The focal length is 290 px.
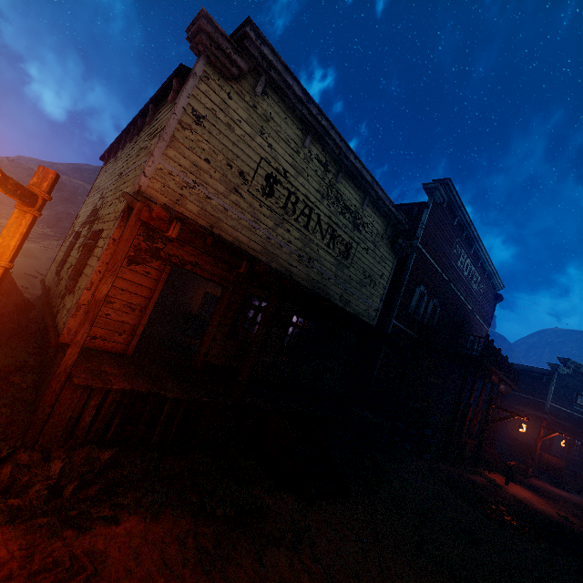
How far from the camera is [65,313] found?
6.17 metres

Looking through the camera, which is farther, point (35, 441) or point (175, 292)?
point (175, 292)

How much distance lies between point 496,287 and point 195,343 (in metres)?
24.5

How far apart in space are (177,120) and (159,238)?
2.51 meters

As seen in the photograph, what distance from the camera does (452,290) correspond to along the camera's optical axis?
18047 millimetres

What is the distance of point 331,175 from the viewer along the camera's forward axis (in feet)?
31.1

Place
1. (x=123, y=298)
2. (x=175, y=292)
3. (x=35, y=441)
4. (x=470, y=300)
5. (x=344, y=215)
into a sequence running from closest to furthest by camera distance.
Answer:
1. (x=35, y=441)
2. (x=123, y=298)
3. (x=344, y=215)
4. (x=175, y=292)
5. (x=470, y=300)

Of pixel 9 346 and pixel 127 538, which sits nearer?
pixel 127 538

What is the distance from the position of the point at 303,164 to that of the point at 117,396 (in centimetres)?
749

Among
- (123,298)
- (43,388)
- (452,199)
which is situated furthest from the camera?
(452,199)

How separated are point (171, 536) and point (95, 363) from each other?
117 inches

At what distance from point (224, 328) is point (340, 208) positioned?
566 centimetres

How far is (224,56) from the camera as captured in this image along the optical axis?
6.48 metres

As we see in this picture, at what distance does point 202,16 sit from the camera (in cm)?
596

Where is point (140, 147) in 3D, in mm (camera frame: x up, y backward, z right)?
(3752, -7574, -3917)

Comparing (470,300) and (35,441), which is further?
(470,300)

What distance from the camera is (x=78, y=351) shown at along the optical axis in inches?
161

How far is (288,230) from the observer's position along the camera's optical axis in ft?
28.3

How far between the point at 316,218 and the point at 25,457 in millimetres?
8305

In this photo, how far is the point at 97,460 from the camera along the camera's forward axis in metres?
3.59

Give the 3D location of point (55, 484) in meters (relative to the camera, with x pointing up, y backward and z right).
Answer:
(-2.05, -3.11, -2.52)

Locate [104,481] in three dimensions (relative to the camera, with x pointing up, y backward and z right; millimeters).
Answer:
(-2084, -3199, -2054)

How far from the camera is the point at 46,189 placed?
319 cm
